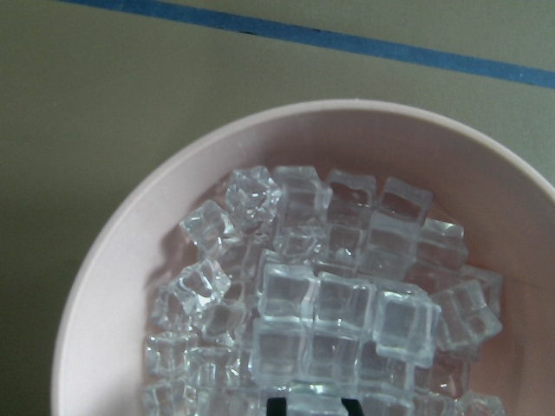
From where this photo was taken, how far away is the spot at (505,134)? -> Approx. 9.3 in
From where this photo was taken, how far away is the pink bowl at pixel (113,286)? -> Approx. 6.1 in
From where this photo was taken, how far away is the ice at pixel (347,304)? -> Approx. 7.0 in
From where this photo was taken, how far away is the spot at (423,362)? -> Approx. 7.0 in
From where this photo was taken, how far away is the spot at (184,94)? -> Approx. 9.2 in
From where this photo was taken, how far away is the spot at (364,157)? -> Approx. 7.1 in
